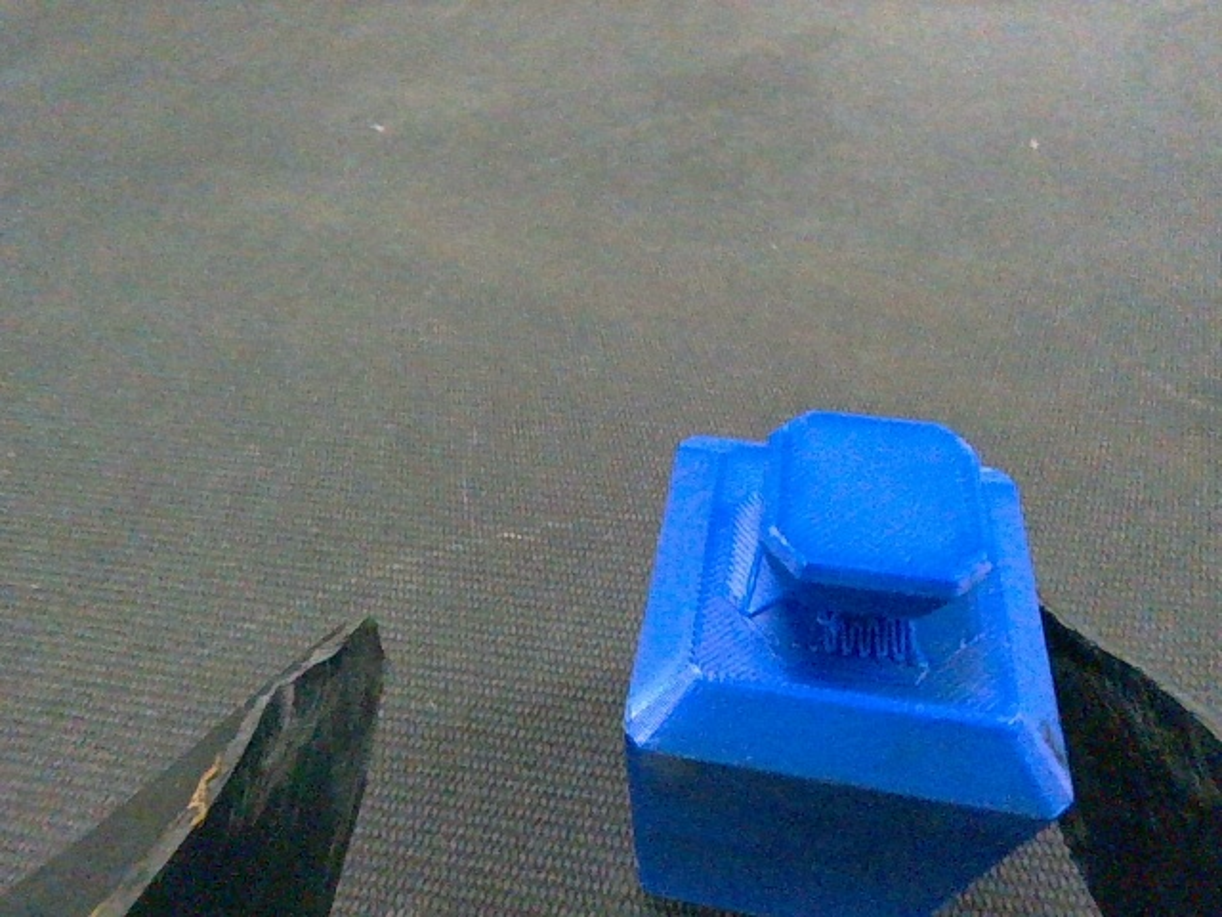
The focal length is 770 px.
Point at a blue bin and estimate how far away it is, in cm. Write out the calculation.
Pixel: (842, 726)
Edges: (636, 664), (1047, 664)
Size in pixels = 1047 − 636 = 411 px
Real size ≈ 4.0 cm
Depth = focal length × real size ÷ size in pixels = 770 × 4.0 ÷ 411 = 7.5 cm
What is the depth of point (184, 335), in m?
0.240
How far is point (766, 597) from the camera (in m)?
0.076
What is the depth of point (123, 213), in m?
0.292
